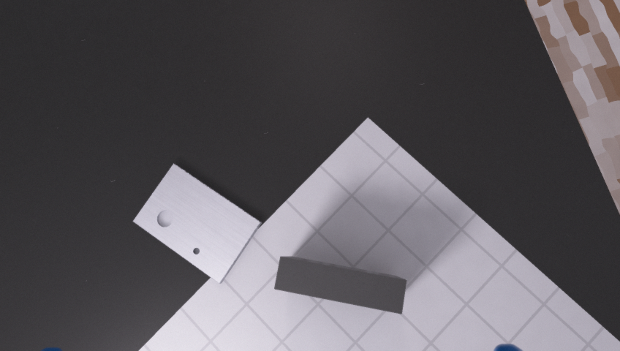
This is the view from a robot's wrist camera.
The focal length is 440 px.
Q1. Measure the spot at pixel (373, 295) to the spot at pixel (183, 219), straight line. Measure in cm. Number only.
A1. 22

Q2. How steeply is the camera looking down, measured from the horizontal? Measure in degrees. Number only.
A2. 79

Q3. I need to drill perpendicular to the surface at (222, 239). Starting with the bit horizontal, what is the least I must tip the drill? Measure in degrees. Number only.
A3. 90

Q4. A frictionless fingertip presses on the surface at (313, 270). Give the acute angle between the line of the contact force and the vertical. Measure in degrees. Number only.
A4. 0

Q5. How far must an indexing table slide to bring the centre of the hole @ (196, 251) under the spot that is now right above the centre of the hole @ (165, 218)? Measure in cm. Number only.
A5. 5

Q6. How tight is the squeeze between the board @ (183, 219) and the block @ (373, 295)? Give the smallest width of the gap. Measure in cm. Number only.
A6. 5

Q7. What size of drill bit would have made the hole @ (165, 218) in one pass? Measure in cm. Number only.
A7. 2

